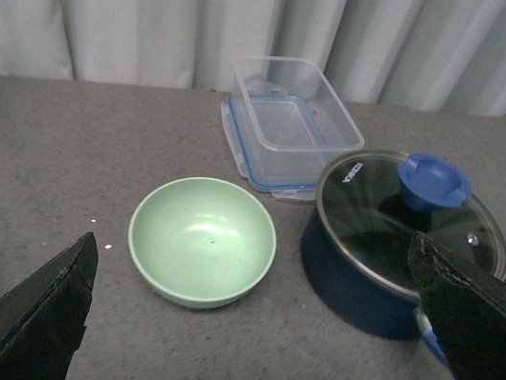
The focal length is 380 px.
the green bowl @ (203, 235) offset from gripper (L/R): 2.2cm to the left
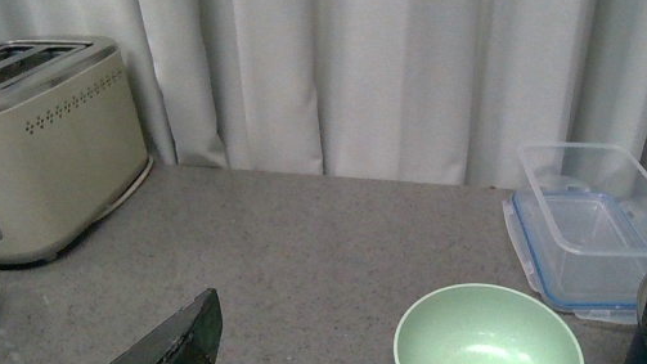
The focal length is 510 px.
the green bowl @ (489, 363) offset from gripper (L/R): 8.1cm to the right
